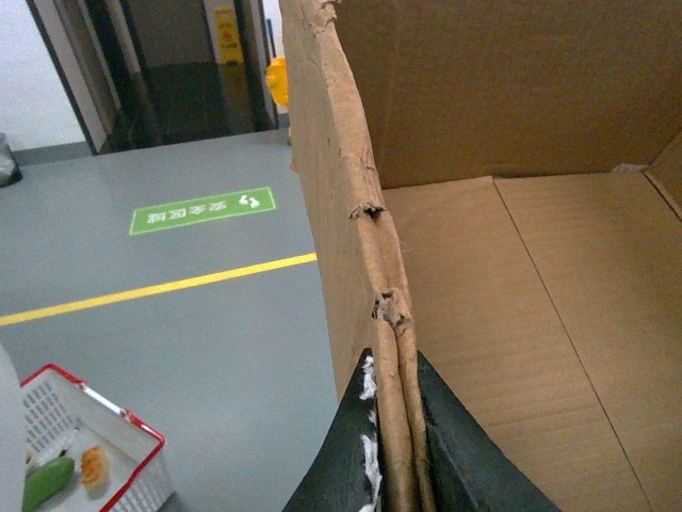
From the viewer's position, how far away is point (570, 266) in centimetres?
32.3

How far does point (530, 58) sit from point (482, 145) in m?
0.073

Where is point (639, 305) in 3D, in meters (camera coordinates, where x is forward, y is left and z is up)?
(0.307, -0.207, -0.029)

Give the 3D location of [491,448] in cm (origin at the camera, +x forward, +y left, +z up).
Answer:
(6.8, -2.2, -2.9)

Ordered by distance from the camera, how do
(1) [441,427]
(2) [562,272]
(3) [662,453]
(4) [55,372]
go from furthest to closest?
1. (4) [55,372]
2. (2) [562,272]
3. (3) [662,453]
4. (1) [441,427]

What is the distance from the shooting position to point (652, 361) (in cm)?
28.4

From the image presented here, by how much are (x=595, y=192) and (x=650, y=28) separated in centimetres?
13.4

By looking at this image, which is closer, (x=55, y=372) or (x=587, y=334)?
(x=587, y=334)

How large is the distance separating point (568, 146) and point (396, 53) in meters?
0.174

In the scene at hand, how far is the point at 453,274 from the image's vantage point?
314mm

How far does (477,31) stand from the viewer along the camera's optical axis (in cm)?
24.9

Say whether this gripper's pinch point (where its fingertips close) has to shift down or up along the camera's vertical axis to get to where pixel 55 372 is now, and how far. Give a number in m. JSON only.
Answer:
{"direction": "down", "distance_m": 0.224}

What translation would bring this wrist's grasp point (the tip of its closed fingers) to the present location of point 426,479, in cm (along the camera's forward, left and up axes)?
(-2.6, -0.4, -1.5)

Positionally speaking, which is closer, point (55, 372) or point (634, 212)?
point (634, 212)

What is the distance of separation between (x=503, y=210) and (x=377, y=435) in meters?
0.307

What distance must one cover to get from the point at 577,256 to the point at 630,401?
11.0 cm

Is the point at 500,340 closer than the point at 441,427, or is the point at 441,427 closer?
the point at 441,427

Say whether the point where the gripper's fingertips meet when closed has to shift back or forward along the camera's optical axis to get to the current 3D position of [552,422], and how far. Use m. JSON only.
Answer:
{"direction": "forward", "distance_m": 0.158}

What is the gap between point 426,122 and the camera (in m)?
0.300

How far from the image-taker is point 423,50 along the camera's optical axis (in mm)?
254

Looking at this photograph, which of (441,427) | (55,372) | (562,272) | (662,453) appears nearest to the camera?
(441,427)

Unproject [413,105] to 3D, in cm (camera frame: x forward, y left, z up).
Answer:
(28.6, -4.1, 10.7)

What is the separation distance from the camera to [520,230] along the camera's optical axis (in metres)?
0.338

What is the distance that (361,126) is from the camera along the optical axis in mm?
116

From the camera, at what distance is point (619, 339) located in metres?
0.291

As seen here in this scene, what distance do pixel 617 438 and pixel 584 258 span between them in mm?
132

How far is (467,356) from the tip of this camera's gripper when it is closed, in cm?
19.5
